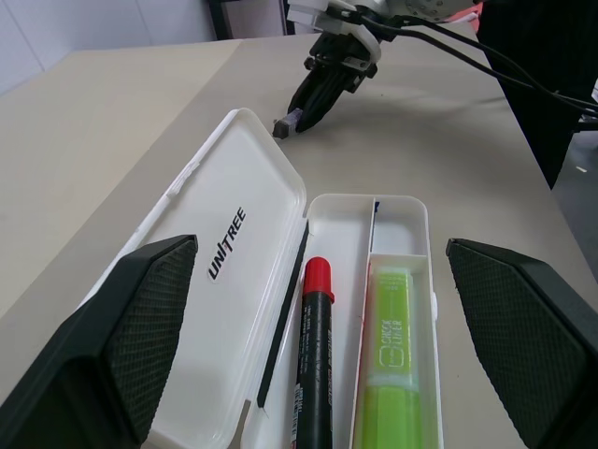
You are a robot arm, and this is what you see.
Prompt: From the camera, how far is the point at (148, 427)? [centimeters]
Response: The depth is 7.0 centimeters.

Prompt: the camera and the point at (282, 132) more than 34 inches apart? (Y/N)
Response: N

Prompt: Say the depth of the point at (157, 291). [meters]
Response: Approximately 0.075 meters.

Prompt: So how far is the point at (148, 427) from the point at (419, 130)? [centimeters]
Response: 37.3 centimeters

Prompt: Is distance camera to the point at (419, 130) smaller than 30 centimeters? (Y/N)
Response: N

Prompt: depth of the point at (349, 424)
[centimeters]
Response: The point at (349, 424) sits about 18.1 centimeters away.

